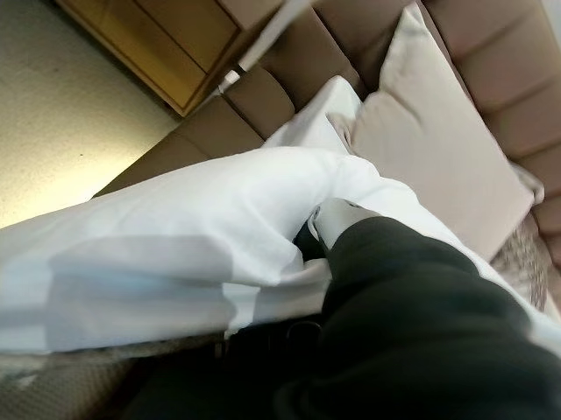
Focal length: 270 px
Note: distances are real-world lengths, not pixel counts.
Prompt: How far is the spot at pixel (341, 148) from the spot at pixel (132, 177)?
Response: 420 mm

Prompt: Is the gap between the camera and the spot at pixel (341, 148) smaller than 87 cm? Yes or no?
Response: yes

